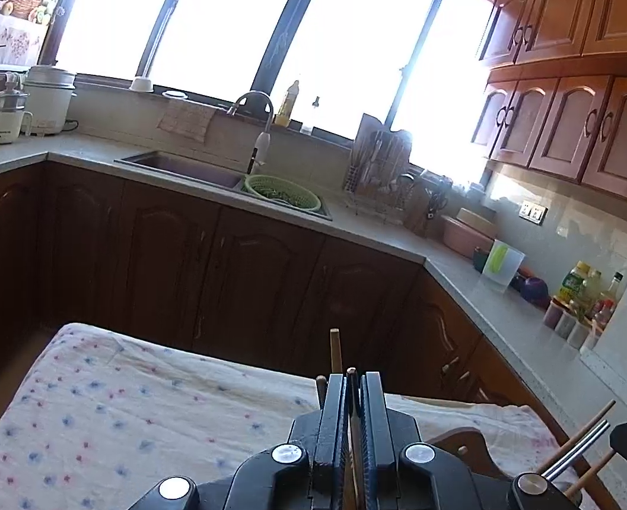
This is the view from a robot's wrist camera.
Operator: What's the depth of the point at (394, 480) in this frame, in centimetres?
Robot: 6.9 centimetres
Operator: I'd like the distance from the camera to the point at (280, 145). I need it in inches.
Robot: 63.6 inches
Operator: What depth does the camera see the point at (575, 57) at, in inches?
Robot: 34.5 inches
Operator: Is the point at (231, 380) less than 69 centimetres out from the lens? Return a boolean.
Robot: true
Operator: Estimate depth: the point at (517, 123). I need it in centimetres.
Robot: 132.8 centimetres
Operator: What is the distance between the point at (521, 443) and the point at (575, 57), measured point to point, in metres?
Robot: 1.208 metres
